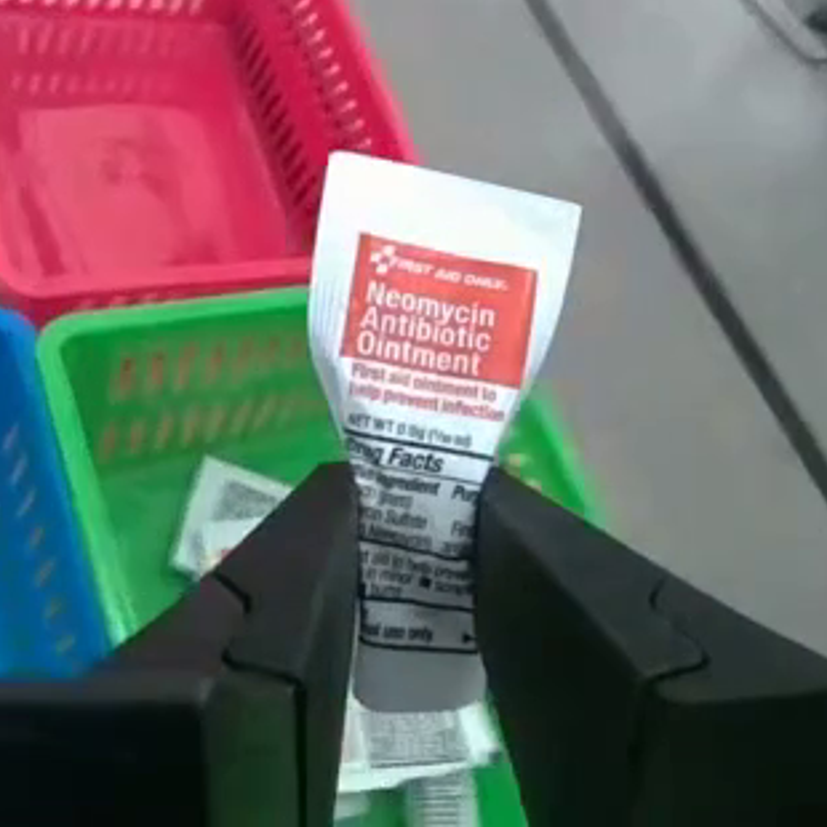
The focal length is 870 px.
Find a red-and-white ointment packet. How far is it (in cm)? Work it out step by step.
Location: (444, 249)
Opposite edges: (355, 689), (457, 176)
Size in the image = √((457 - 355)² + (689 - 176)²) = 523 px
True size ≈ 6.0 cm
Depth = focal length × true size / size in the image = 870 × 6.0 / 523 = 10.0 cm
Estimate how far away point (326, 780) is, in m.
0.075
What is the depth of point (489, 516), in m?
0.093
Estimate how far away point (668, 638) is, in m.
0.063
